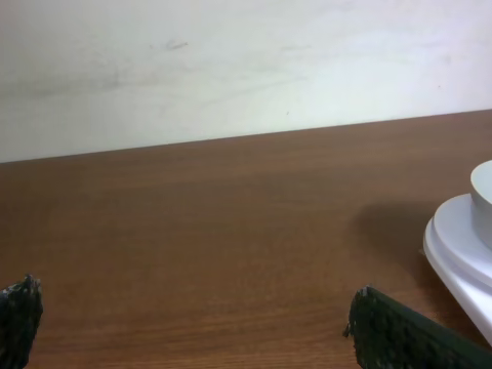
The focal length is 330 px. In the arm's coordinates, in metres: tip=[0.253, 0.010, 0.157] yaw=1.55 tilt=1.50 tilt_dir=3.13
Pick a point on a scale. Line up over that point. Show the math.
Scale: pixel (486, 282)
Where the gripper would land: below the picture
Offset right in the picture ≈ 0.200 m
Offset up in the picture ≈ 0.114 m
Picture right, in the arm's axes = (cos(yaw), sin(yaw)) = (cos(1.55), sin(1.55)) = (0.021, 1.000)
Picture up, in the arm's axes = (-sin(yaw), cos(yaw)) = (-1.000, 0.021)
Move = offset right · picture right + offset up · picture up = 0.200 · (0.021, 1.000) + 0.114 · (-1.000, 0.021) = (-0.110, 0.202) m
Target = tip + move = (0.253, 0.010) + (-0.110, 0.202) = (0.143, 0.212) m
Length of the move = √((-0.110)² + 0.202²) = 0.230 m
Already lined up (within 0.02 m)? 0.230 ≥ 0.02, so no
